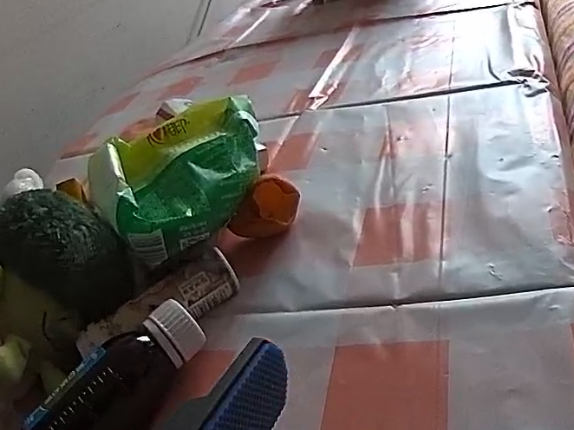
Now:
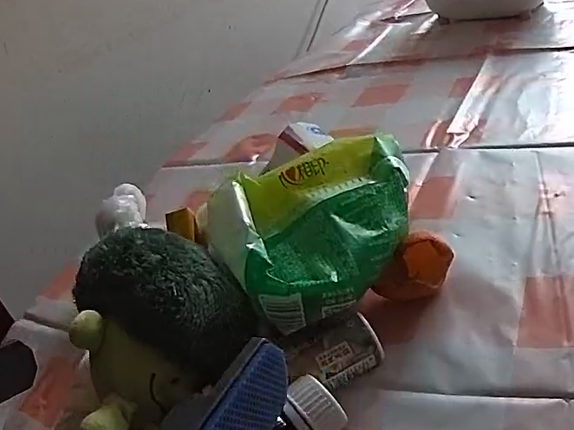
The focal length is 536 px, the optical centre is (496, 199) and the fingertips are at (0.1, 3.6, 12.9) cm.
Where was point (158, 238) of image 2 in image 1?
[46, 195]
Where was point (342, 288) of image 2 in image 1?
[195, 221]
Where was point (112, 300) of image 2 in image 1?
[10, 253]
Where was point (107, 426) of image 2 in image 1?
[7, 359]
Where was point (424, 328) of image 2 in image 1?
[275, 259]
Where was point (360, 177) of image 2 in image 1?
[214, 131]
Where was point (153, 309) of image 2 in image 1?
[41, 252]
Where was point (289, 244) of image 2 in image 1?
[154, 192]
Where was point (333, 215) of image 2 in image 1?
[190, 163]
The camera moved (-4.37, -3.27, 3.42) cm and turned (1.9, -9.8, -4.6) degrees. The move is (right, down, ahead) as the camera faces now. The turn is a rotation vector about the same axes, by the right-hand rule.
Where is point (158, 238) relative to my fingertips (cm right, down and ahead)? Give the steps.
Same point in image 1: (46, 195)
Lens distortion: too large to triangulate
Estimated depth ≈ 22.7 cm
Right of the camera ≈ -16.8 cm
Down from the camera ≈ 2.0 cm
Offset = (right, down, depth) - fingertips = (-16.8, 2.0, 22.7) - (0.1, 3.6, 12.9) = (-16.9, -1.6, 9.8) cm
Between the fingers? no
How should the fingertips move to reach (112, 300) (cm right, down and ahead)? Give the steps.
Same point in image 1: (10, 253)
Lens distortion: too large to triangulate
Estimated depth ≈ 20.2 cm
Right of the camera ≈ -18.2 cm
Down from the camera ≈ 4.8 cm
Offset = (right, down, depth) - fingertips = (-18.2, 4.8, 20.2) - (0.1, 3.6, 12.9) = (-18.3, 1.2, 7.3) cm
Between the fingers? no
